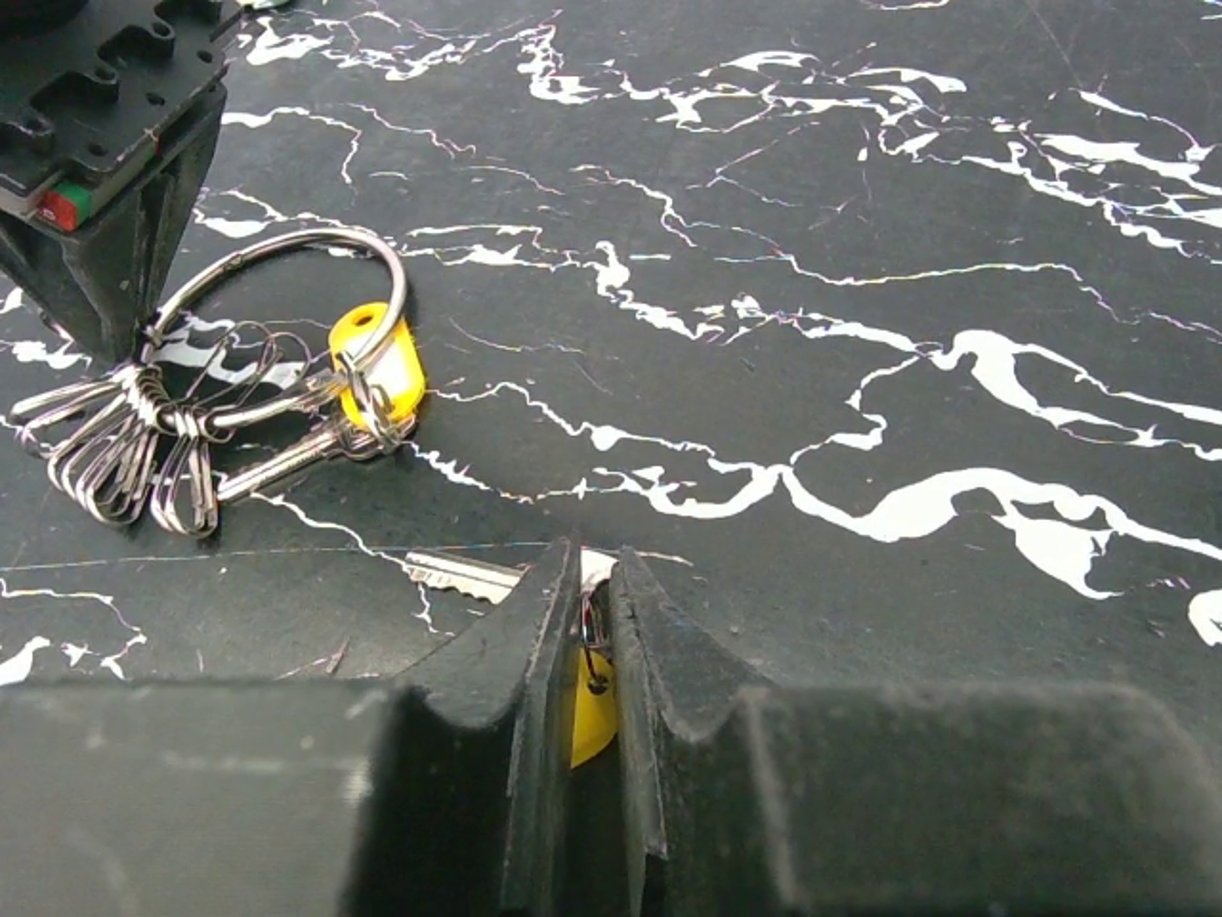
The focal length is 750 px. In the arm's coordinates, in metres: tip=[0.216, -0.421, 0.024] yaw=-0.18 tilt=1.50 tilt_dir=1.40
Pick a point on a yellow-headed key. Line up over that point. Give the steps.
Yellow-headed key: pixel (377, 373)
Going straight down, the gripper lands at: (594, 578)
Gap right in the picture ≈ -0.057 m
Gap up in the picture ≈ 0.060 m
Picture right, in the arm's axes = (cos(yaw), sin(yaw)) = (cos(-0.18), sin(-0.18)) = (0.984, -0.179)
Picture up, in the arm's axes = (-sin(yaw), cos(yaw)) = (0.179, 0.984)
Move = gap right × picture right + gap up × picture up = -0.057 × (0.984, -0.179) + 0.060 × (0.179, 0.984) = (-0.045, 0.069) m
Target = tip + move = (0.216, -0.421) + (-0.045, 0.069) = (0.171, -0.352) m
Length of the move = √((-0.045)² + 0.069²) = 0.082 m
Already lined up (within 0.02 m)? 0.082 ≥ 0.02, so no
